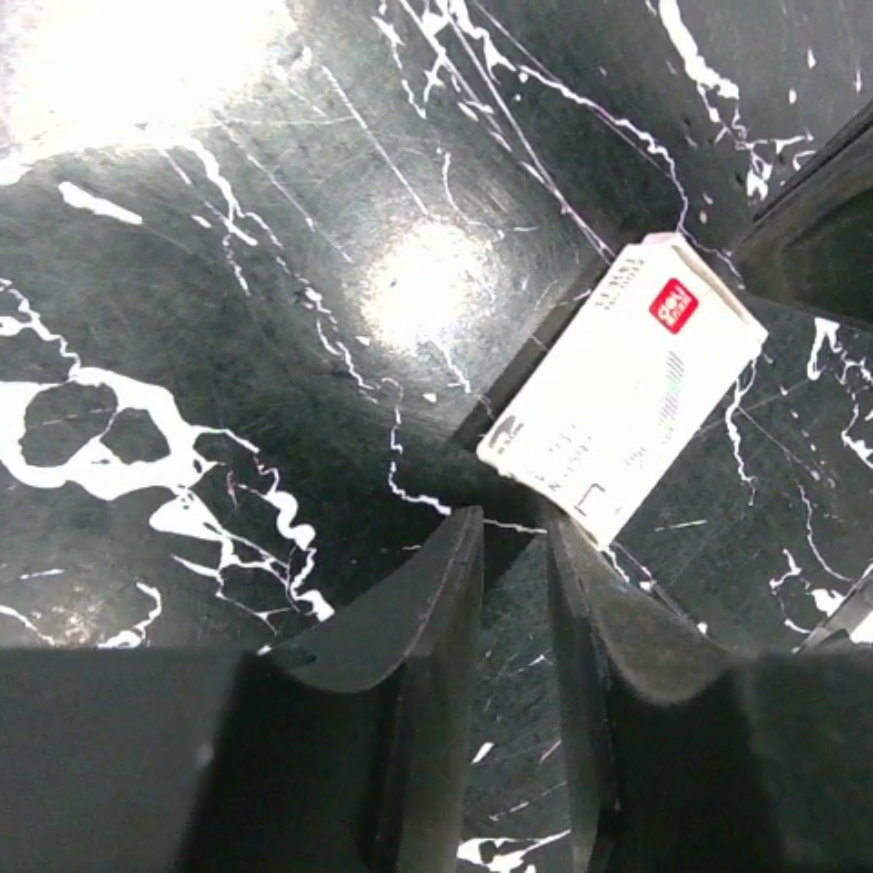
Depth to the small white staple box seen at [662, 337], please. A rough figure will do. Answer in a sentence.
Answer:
From where the picture was taken, the small white staple box seen at [662, 337] is about 5 in away.
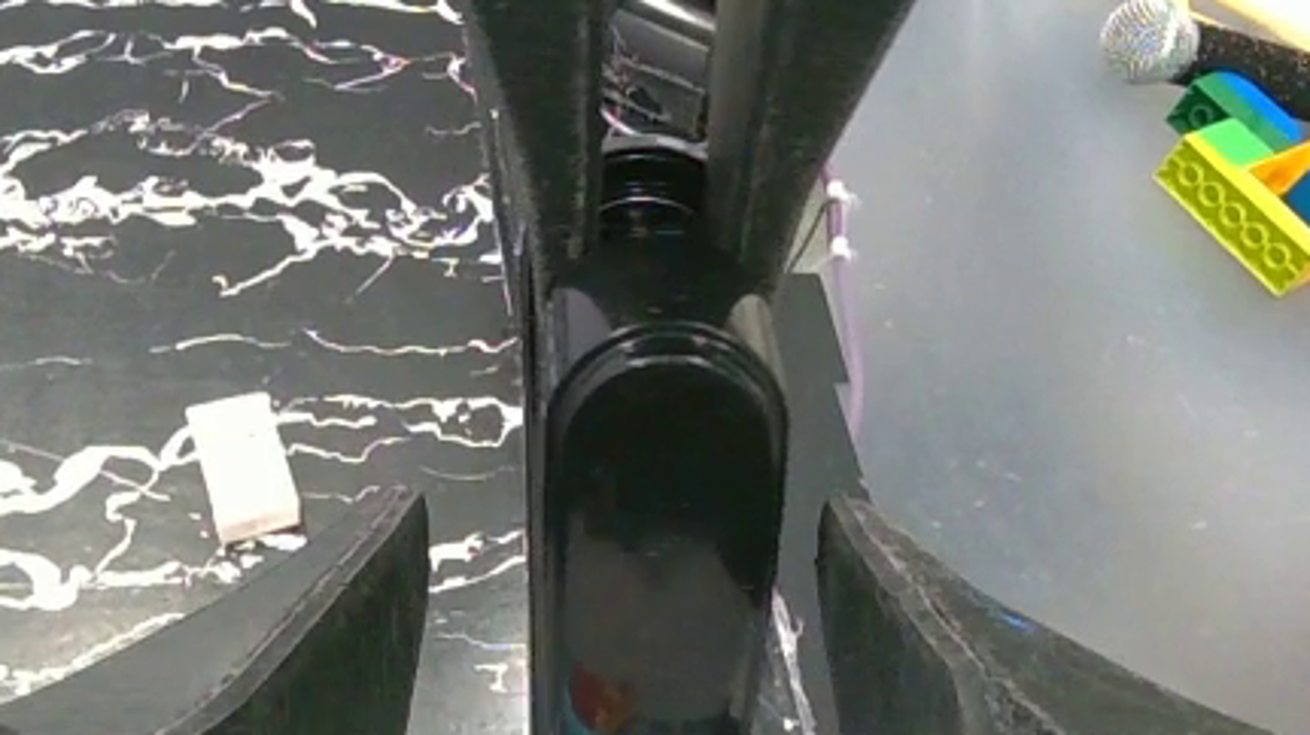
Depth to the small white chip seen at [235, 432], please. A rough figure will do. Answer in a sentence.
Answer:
From where the picture was taken, the small white chip seen at [235, 432] is about 18 in away.
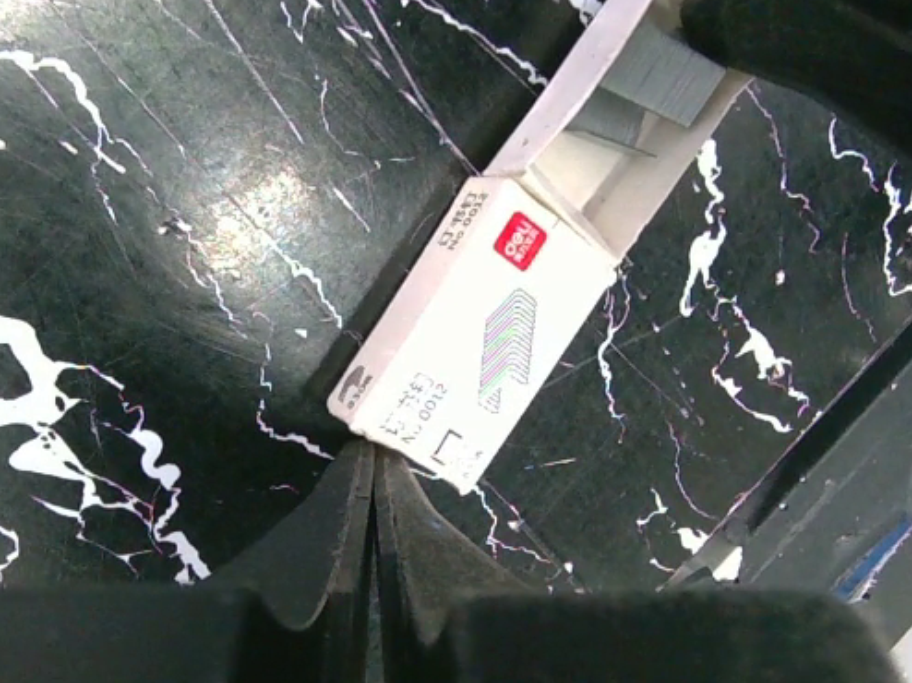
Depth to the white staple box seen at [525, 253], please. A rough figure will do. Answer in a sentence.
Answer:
From where the picture was taken, the white staple box seen at [525, 253] is about 5 in away.
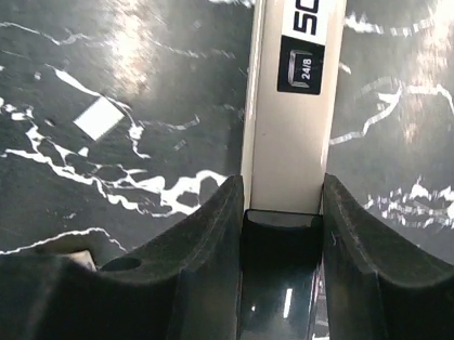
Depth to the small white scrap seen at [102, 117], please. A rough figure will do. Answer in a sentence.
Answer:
From where the picture was taken, the small white scrap seen at [102, 117] is about 7 in away.
